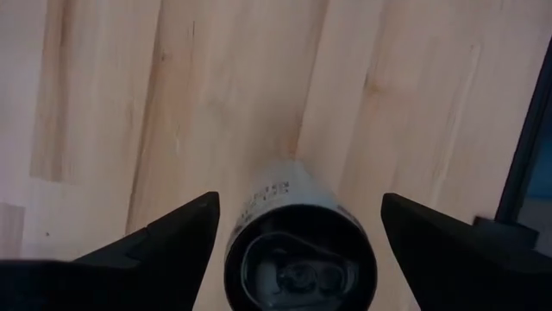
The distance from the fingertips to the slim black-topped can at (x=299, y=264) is 23 millimetres.
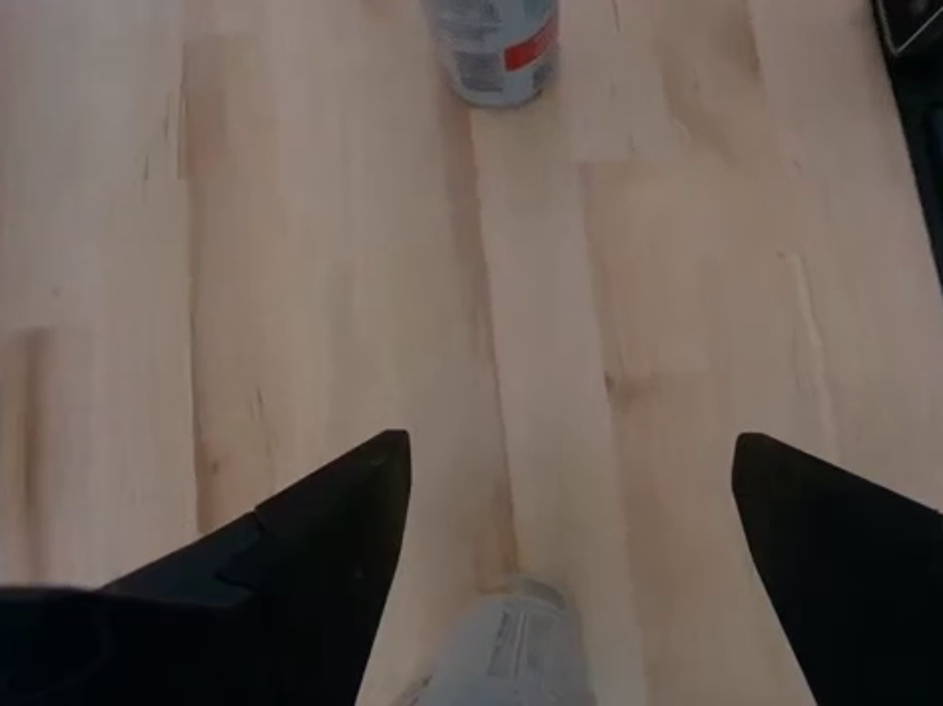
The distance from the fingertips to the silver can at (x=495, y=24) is 199 millimetres.
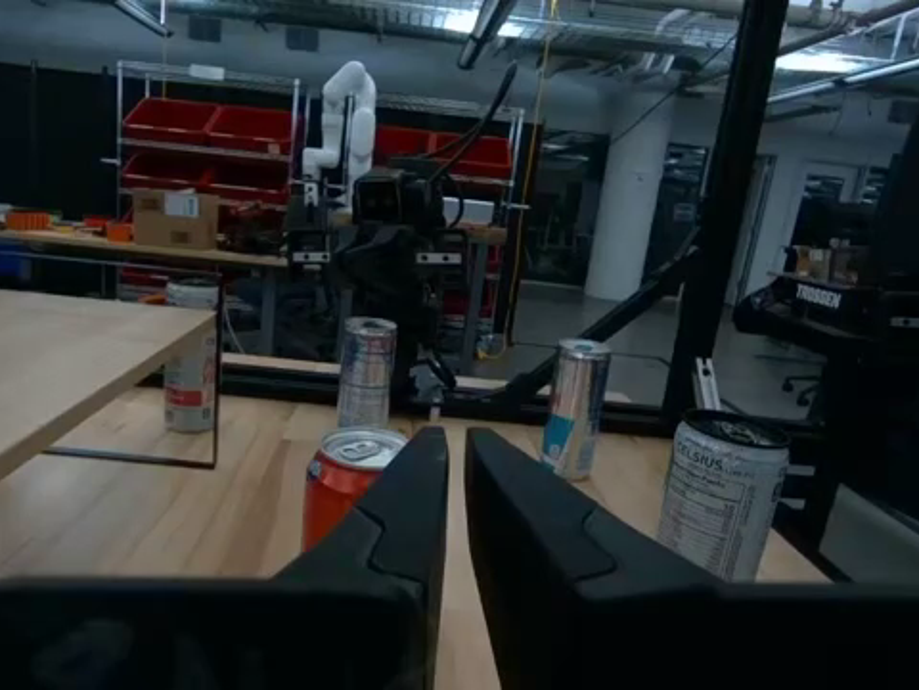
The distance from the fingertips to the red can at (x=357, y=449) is 240 millimetres.
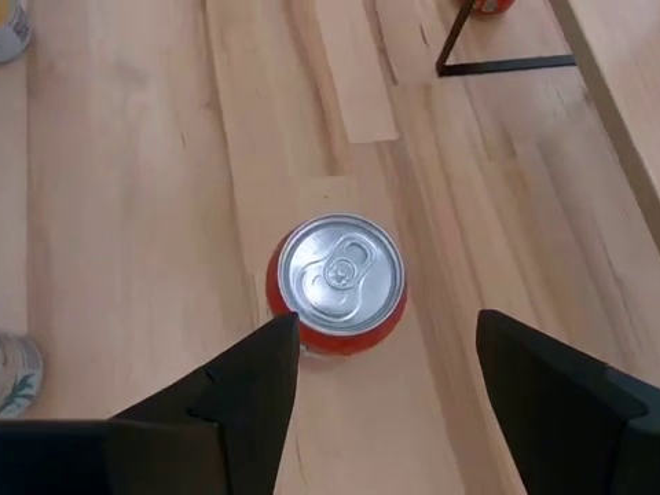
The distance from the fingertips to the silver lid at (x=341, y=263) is 84 millimetres.
